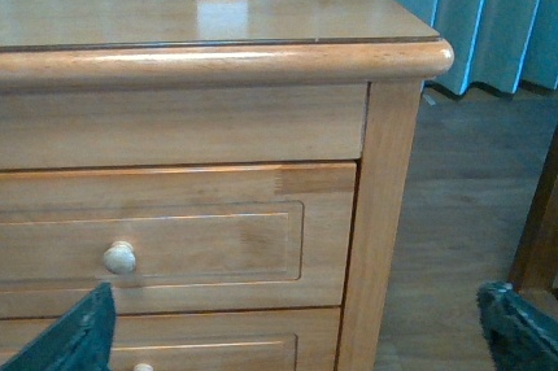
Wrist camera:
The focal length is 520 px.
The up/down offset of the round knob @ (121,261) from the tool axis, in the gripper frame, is 0.18 metres down.
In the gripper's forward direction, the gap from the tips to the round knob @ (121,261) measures 0.24 metres.
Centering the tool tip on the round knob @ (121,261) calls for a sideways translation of 0.11 metres to the left.
